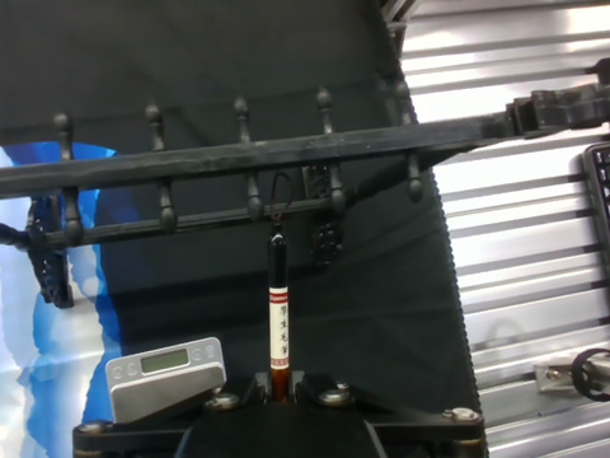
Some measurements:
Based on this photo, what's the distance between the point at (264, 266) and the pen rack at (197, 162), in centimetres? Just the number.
35.1
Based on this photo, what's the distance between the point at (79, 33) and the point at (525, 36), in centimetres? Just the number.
47.7
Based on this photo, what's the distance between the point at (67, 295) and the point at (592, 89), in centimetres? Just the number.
45.4
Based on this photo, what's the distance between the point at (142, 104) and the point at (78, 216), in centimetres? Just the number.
37.2
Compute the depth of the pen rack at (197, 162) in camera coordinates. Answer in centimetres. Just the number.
22.5
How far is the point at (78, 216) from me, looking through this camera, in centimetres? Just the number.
21.9
